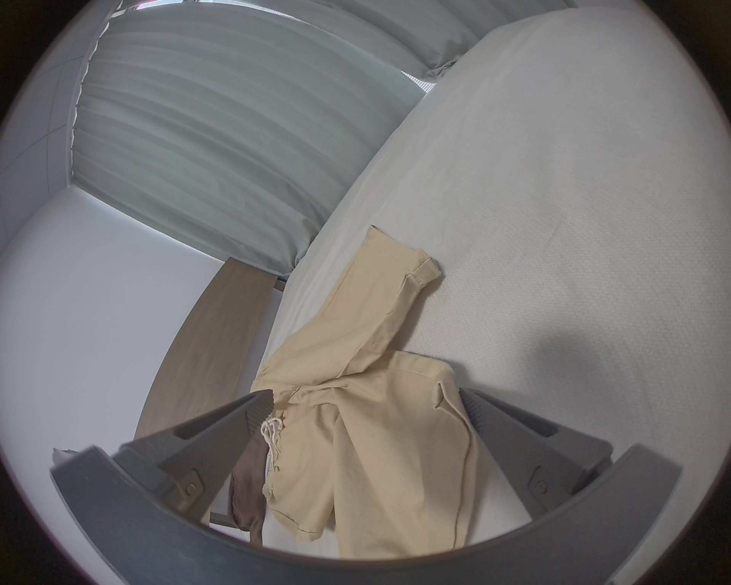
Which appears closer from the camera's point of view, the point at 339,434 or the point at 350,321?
the point at 339,434

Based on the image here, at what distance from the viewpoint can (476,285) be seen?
13.4 centimetres

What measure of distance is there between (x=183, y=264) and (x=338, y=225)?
3.886 feet

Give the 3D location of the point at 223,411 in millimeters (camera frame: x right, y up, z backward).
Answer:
(-56, -47, -61)

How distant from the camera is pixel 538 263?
0.10 metres

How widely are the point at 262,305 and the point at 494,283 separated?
4.244 feet

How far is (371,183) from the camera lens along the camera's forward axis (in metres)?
0.59

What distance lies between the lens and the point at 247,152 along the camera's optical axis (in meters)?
0.81

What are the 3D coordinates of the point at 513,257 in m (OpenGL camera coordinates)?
(0.103, 0.025, -0.115)

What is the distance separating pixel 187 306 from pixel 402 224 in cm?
130.5

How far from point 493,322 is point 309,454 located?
0.27 m

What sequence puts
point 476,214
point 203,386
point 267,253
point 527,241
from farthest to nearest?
point 267,253 > point 203,386 > point 476,214 > point 527,241

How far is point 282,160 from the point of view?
87.0cm

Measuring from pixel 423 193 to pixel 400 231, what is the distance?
0.07 m

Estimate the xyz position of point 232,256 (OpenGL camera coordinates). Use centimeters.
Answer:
(-92.1, 25.8, -121.3)

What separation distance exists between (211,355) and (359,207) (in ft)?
3.26

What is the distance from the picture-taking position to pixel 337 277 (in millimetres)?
426

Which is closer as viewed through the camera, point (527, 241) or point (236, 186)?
point (527, 241)

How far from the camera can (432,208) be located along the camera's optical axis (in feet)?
0.75

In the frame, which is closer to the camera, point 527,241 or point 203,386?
point 527,241

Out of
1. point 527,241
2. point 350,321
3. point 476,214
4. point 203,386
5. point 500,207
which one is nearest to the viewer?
point 527,241

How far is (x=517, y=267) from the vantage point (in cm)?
11.0

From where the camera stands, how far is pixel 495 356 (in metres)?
0.10
